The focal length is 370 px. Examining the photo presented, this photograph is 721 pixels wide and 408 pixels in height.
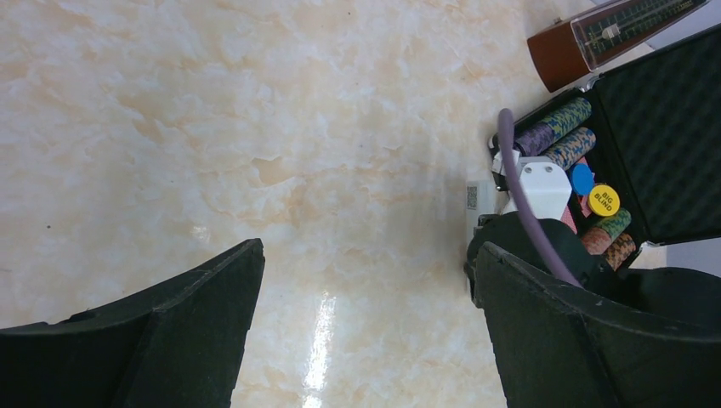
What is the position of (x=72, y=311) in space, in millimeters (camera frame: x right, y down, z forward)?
(-235, 86, 290)

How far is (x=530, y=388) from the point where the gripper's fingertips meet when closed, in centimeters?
7.3

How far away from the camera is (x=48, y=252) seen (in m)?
0.286

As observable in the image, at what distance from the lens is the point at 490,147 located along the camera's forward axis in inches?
20.10

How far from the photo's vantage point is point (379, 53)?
0.441 m

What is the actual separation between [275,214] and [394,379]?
0.231m

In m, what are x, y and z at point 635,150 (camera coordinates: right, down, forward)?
(0.428, -0.085, 0.578)

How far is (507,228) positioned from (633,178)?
0.482 m

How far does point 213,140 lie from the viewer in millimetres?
348

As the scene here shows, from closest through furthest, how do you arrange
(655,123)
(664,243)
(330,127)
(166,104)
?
(166,104), (330,127), (655,123), (664,243)

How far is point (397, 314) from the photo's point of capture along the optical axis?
1.397 feet

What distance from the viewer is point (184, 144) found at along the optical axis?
33.6 centimetres

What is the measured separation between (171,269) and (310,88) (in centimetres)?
22.7

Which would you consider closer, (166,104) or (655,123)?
(166,104)

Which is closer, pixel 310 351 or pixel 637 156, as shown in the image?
pixel 310 351

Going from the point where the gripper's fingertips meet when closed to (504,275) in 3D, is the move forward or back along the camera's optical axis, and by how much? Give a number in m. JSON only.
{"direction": "back", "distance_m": 0.023}

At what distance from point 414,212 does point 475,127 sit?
0.518ft

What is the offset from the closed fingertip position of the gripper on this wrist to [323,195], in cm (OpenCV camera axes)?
(-4.6, -2.8, 24.6)

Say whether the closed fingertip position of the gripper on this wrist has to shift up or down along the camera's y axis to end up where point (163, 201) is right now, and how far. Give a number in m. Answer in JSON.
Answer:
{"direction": "up", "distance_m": 0.022}

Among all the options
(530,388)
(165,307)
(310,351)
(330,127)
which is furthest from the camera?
(330,127)

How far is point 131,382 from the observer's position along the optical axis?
0.070 meters

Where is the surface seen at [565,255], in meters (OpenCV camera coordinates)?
(0.127, 0.033, 0.232)

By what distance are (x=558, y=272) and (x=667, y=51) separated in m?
0.488

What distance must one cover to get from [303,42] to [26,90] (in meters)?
0.243

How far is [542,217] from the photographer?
0.336m

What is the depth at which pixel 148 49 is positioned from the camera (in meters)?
0.328

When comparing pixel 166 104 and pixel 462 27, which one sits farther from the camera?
pixel 462 27
